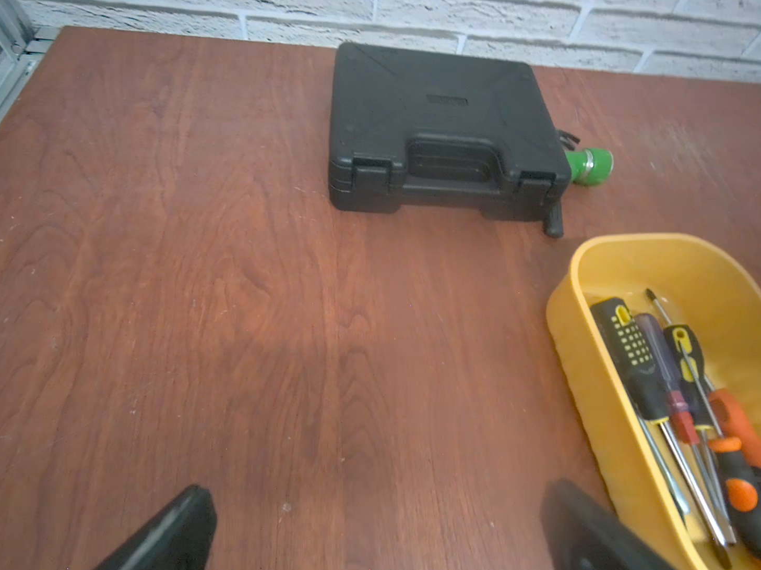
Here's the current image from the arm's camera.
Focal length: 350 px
Centering the claw on the black tool case located at (443, 134) means moving it 5.9 cm to the right and 6.4 cm up.
The lateral correction needed for the yellow storage box located at (760, 364) is to the right.
The screwdriver located at (625, 340) lies ahead of the gripper tips, along the gripper axis, by 16.3 cm.
